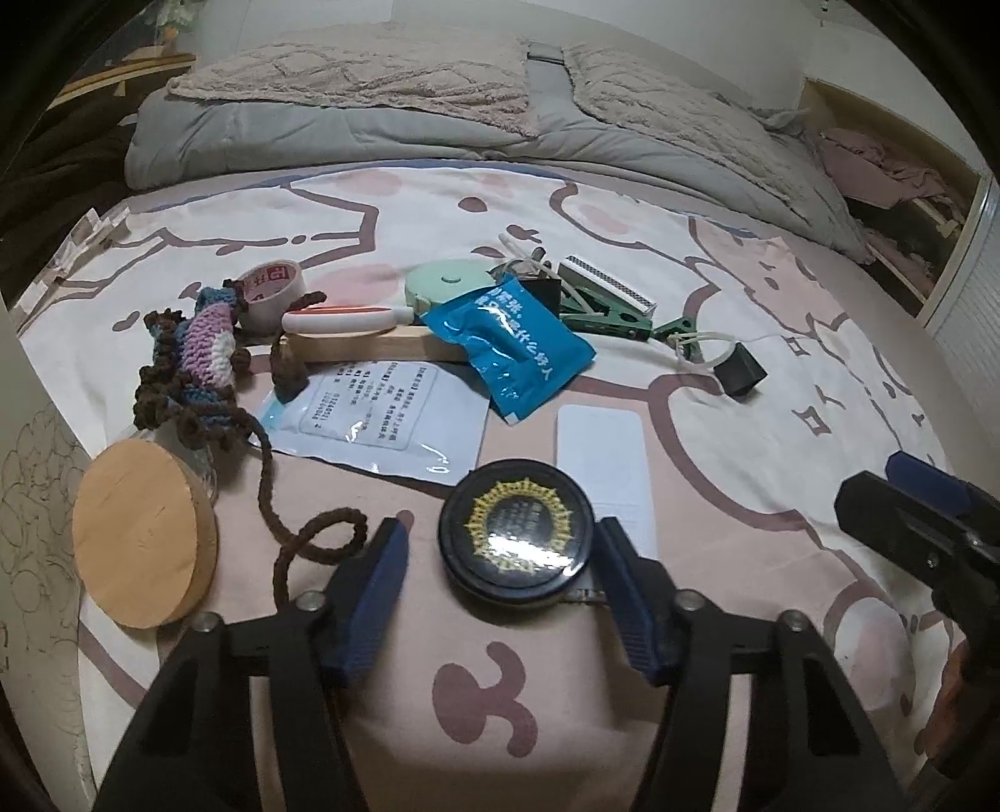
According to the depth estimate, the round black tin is 11.0 centimeters from the camera.
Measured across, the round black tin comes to 4.6 centimeters.
